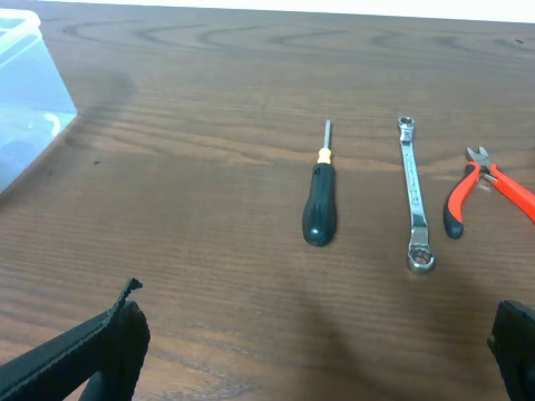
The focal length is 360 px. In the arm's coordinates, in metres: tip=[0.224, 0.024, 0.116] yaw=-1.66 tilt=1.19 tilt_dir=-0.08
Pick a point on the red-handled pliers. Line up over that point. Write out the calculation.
Red-handled pliers: pixel (484, 174)
Going straight down, the gripper lands: below the picture
Offset right in the picture ≈ 0.138 m
Offset up in the picture ≈ 0.186 m
Picture right, in the arm's axes = (cos(yaw), sin(yaw)) = (cos(-1.66), sin(-1.66)) = (-0.089, -0.996)
Picture up, in the arm's axes = (-sin(yaw), cos(yaw)) = (0.996, -0.089)
Move = offset right · picture right + offset up · picture up = 0.138 · (-0.089, -0.996) + 0.186 · (0.996, -0.089) = (0.173, -0.154) m
Target = tip + move = (0.224, 0.024) + (0.173, -0.154) = (0.397, -0.130) m
Length of the move = √(0.173² + (-0.154)²) = 0.232 m
Lined up before moving (within 0.02 m)? 0.232 ≥ 0.02, so no
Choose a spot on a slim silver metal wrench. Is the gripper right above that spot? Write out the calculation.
Slim silver metal wrench: pixel (411, 191)
Going straight down, the gripper lands: below the picture
Offset right in the picture ≈ 0.073 m
Offset up in the picture ≈ 0.167 m
Picture right, in the arm's axes = (cos(yaw), sin(yaw)) = (cos(-1.66), sin(-1.66)) = (-0.089, -0.996)
Picture up, in the arm's axes = (-sin(yaw), cos(yaw)) = (0.996, -0.089)
Move = offset right · picture right + offset up · picture up = 0.073 · (-0.089, -0.996) + 0.167 · (0.996, -0.089) = (0.160, -0.088) m
Target = tip + move = (0.224, 0.024) + (0.160, -0.088) = (0.384, -0.064) m
Length of the move = √(0.160² + (-0.088)²) = 0.183 m
Lined up (within 0.02 m)? 0.183 ≥ 0.02, so no
